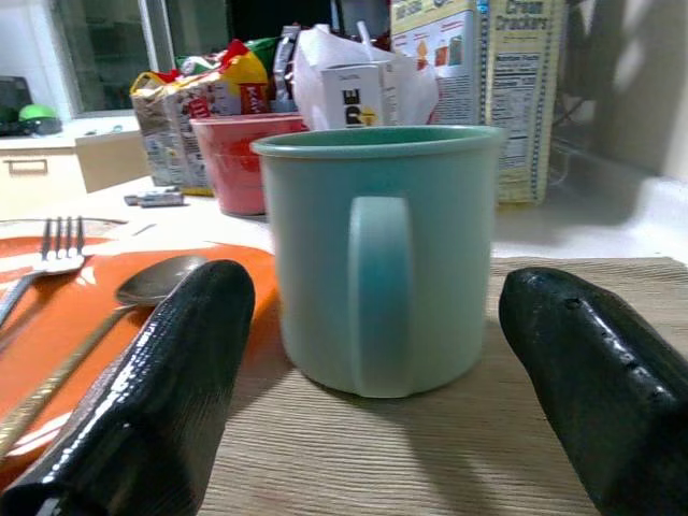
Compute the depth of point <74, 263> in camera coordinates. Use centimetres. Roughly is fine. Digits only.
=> 25
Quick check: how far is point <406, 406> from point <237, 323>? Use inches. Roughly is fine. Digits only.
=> 3
